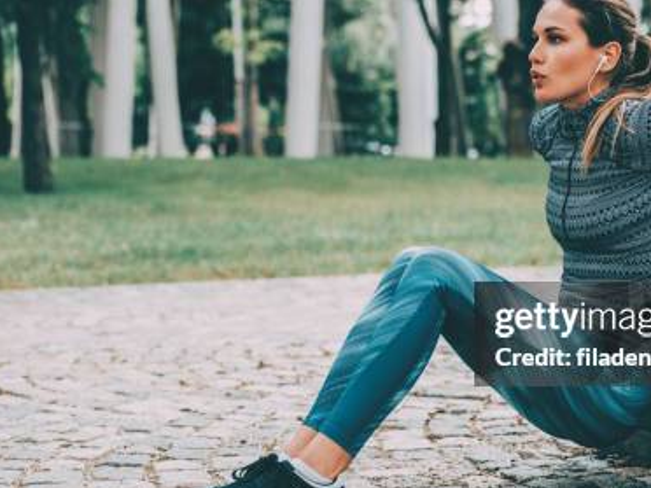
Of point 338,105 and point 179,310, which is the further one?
point 338,105

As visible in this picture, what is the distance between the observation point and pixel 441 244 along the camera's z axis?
1384 cm

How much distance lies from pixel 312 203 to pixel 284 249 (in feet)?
19.6

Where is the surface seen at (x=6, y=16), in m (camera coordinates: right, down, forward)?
(-4.12, -2.94, 17.46)

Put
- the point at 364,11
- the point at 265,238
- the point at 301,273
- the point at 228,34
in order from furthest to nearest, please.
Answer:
the point at 364,11 > the point at 228,34 > the point at 265,238 > the point at 301,273

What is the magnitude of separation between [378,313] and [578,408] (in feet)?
2.11

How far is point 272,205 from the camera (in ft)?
62.8

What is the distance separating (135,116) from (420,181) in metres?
30.9

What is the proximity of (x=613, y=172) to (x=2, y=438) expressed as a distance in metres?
2.71

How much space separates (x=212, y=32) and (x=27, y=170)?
82.9 feet

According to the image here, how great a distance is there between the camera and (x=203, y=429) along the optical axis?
17.8 feet

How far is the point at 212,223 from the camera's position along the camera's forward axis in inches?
652

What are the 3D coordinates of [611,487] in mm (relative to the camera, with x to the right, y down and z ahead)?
(926, 788, 4333)

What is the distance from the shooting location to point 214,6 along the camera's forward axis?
2271cm

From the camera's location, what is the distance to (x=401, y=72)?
3729 centimetres

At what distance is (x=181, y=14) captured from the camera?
45.5 meters

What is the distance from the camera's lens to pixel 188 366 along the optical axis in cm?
701

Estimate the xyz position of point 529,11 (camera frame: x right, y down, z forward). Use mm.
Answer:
(3698, -4224, 24164)

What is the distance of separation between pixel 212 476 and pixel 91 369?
7.94ft

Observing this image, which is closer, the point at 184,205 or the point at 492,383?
the point at 492,383

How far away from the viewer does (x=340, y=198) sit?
800 inches

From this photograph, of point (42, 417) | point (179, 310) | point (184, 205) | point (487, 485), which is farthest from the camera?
point (184, 205)
